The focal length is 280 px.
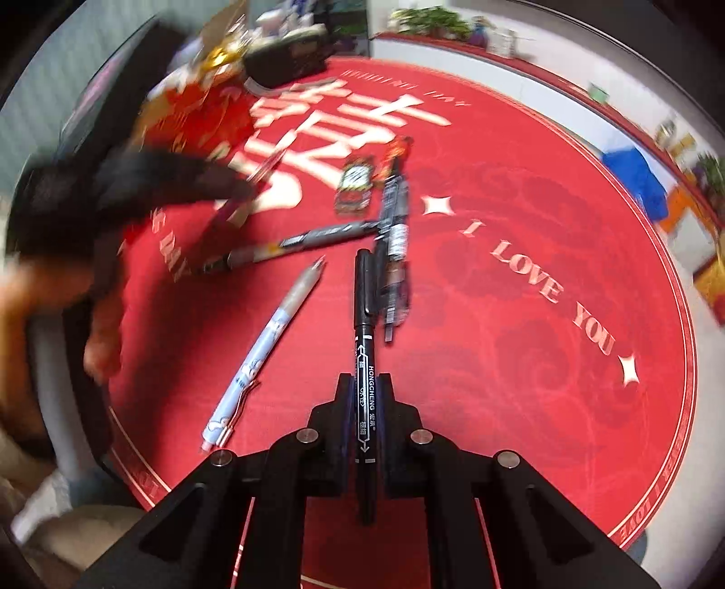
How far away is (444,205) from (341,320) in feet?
0.391

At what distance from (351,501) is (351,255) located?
0.145 meters

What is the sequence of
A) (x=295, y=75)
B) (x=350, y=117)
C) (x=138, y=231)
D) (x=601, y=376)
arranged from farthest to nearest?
(x=295, y=75) → (x=350, y=117) → (x=138, y=231) → (x=601, y=376)

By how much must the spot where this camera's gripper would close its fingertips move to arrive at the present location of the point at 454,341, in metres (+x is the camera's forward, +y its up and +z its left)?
(0.021, 0.019, -0.049)

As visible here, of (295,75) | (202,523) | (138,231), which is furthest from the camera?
(295,75)

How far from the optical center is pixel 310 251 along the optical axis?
0.599 ft

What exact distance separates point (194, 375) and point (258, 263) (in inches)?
3.41

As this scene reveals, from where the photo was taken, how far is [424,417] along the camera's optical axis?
133mm

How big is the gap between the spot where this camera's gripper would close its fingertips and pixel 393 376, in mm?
20

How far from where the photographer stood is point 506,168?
0.718 feet

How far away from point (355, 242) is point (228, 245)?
0.323ft

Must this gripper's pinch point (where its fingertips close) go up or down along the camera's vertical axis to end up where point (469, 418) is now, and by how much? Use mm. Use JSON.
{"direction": "down", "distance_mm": 20}

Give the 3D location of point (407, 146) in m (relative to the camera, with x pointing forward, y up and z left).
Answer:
(0.222, 0.149, -0.038)

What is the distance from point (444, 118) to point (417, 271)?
0.762 ft

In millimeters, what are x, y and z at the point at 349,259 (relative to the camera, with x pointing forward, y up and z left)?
(177, 32, 10)

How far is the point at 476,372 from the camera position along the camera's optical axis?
0.142 m

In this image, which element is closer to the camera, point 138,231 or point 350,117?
point 138,231

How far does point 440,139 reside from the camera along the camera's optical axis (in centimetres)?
24.0

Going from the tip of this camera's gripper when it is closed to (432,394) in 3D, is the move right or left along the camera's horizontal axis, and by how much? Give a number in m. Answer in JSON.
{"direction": "right", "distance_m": 0.034}

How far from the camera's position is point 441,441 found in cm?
7.4

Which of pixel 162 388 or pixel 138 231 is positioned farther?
pixel 138 231

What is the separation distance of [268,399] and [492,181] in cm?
24.2

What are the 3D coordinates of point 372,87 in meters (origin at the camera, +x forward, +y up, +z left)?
(0.320, 0.331, -0.010)

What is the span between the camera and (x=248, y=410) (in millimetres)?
139

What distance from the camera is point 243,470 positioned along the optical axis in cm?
6.6

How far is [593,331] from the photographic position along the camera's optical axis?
5.72 inches

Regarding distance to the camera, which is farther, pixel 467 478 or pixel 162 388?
pixel 162 388
